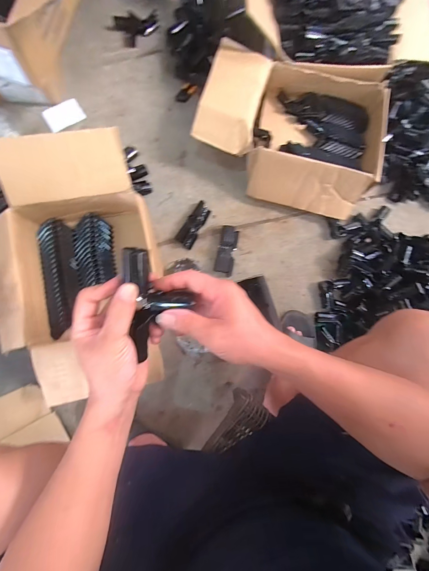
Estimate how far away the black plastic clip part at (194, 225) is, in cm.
75.4
